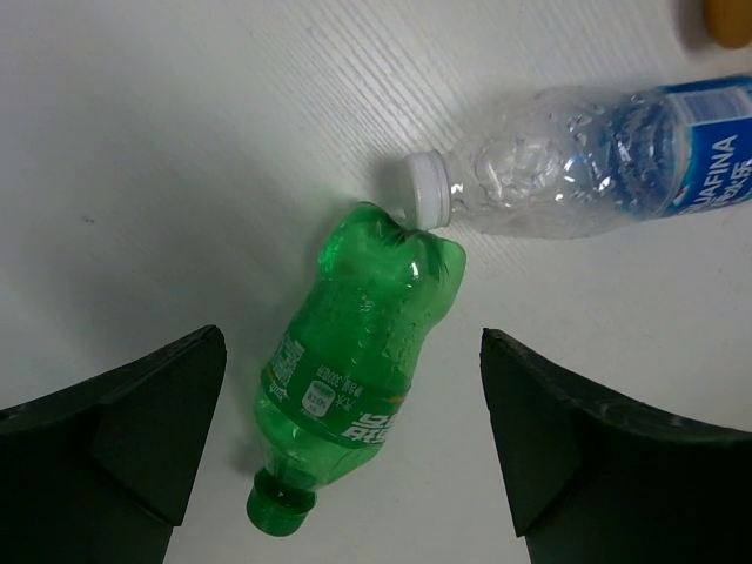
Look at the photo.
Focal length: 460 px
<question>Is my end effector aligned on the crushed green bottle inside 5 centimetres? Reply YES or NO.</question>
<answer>YES.</answer>
